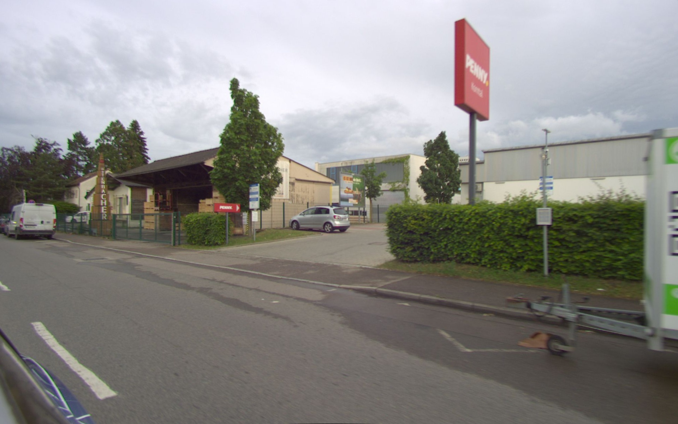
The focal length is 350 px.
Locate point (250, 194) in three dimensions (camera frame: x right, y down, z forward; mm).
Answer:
(-4553, -852, 19214)

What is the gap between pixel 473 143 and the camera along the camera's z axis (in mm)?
9221

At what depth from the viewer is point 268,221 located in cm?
2925

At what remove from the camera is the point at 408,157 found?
4956 cm

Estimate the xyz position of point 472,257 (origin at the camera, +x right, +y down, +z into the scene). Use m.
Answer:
(3.50, 1.14, 8.91)

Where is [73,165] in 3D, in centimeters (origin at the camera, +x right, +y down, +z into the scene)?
(-5505, -932, 7444)

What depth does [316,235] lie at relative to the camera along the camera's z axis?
803 inches

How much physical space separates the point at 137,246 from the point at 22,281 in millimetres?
12442

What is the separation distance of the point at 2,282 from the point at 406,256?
33.7 ft

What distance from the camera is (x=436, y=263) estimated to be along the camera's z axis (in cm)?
973

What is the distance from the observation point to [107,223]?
2876cm

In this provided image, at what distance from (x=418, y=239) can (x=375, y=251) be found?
426 centimetres

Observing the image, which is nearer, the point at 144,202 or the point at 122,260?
the point at 122,260

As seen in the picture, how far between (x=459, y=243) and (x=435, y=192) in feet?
105

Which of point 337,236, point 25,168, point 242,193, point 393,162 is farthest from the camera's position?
point 25,168

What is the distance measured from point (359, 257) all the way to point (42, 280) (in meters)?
9.00

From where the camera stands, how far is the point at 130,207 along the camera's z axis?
4155cm

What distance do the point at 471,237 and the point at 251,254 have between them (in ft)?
30.6

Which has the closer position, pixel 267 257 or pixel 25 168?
pixel 267 257

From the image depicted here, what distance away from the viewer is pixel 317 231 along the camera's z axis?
21354mm

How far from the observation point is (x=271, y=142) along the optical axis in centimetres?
1926

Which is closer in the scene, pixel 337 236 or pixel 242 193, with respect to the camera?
pixel 242 193

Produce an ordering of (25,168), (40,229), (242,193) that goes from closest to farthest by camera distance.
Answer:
1. (242,193)
2. (40,229)
3. (25,168)
